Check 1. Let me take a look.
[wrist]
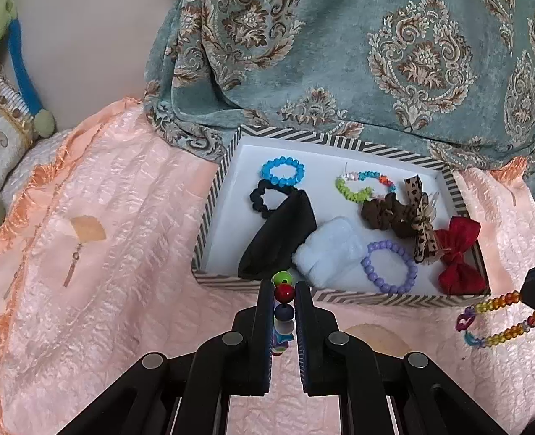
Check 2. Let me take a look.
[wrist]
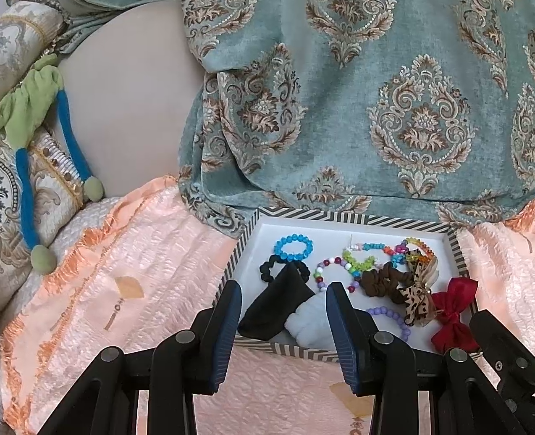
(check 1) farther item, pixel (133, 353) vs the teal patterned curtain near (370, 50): The teal patterned curtain near (370, 50)
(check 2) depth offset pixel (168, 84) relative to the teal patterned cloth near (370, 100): 8.7cm
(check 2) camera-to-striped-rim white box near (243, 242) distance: 38.0cm
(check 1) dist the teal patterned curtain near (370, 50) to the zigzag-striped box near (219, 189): 32.3cm
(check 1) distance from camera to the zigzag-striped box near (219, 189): 29.4cm
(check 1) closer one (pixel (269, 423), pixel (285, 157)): Pixel (269, 423)
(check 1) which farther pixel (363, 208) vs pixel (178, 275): Pixel (363, 208)
